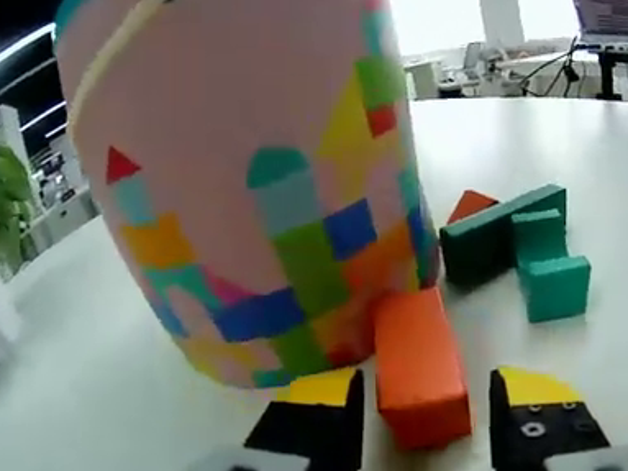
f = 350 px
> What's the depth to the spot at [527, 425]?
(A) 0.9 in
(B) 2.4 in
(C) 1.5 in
B
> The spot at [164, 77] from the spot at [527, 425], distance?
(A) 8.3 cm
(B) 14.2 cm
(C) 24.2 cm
B
